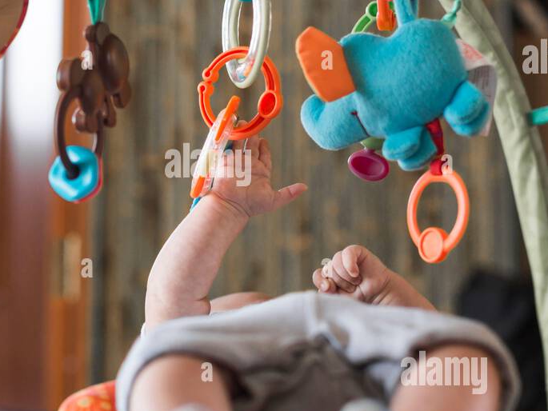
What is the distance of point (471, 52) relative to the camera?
2.10 feet

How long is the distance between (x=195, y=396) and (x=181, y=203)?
1.64 m

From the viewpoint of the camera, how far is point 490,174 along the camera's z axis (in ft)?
7.85

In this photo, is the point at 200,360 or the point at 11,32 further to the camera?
the point at 11,32

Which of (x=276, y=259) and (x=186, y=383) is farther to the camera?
(x=276, y=259)

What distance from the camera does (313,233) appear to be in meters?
2.23

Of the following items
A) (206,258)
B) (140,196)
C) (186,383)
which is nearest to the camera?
(186,383)

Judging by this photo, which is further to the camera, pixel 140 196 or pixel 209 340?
pixel 140 196

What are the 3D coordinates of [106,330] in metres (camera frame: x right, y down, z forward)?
(-0.36, 0.27, 2.05)

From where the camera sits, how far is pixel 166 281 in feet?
2.07

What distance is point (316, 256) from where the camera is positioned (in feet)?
7.33

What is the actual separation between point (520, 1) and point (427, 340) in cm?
211

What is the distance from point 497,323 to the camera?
2.03m

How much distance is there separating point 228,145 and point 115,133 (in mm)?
1416

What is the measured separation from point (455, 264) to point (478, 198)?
171mm

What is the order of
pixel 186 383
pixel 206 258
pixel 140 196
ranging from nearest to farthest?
1. pixel 186 383
2. pixel 206 258
3. pixel 140 196

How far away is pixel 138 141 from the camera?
6.91 feet

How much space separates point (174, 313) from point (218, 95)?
1.43 meters

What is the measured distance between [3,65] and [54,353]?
87 centimetres

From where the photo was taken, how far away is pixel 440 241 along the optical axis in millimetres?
701

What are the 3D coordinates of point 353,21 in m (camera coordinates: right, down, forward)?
(0.19, -0.44, 2.33)

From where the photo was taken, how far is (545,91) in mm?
2454

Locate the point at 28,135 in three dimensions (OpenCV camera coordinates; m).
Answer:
(-0.59, -0.17, 2.28)
